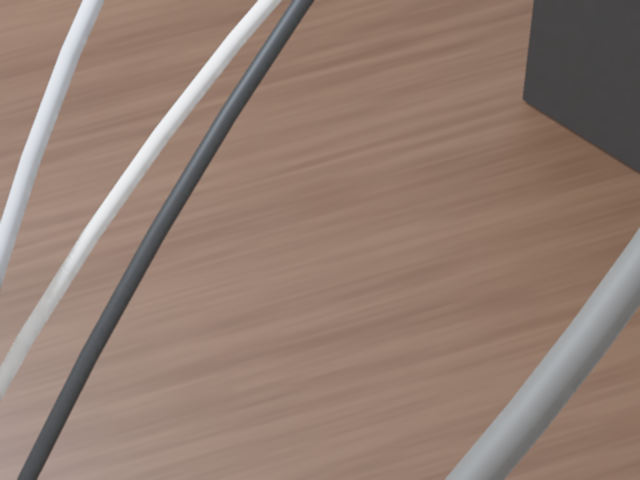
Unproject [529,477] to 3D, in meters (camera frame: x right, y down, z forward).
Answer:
(0.069, 0.078, 0.775)

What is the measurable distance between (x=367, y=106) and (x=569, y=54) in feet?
0.268

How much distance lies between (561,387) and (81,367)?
0.146m

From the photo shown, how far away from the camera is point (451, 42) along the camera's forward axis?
87.2cm

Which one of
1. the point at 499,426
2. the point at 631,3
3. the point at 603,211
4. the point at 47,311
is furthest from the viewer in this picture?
the point at 603,211

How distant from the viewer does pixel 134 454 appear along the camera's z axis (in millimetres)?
780

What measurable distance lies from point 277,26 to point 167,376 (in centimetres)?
29.7

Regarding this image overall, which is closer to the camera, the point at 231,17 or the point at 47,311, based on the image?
the point at 47,311

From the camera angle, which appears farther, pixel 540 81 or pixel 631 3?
pixel 540 81

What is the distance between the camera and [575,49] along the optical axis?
0.811m

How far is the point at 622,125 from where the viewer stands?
825 mm

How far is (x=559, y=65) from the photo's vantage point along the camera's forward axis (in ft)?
2.705

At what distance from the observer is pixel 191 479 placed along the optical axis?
0.775 m

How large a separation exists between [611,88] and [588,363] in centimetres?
22.8

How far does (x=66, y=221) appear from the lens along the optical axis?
830 millimetres

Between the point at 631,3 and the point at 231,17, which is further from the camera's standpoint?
the point at 231,17

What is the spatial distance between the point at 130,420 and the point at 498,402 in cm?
12.3

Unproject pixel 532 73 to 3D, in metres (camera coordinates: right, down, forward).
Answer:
(0.076, -0.059, 0.839)

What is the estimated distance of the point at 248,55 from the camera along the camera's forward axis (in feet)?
2.852

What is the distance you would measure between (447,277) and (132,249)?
110mm

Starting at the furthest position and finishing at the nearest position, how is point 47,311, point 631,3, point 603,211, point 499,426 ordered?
point 603,211 > point 631,3 > point 499,426 > point 47,311

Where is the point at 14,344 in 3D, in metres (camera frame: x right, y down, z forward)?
(-0.073, 0.025, 0.561)

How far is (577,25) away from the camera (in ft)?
2.627
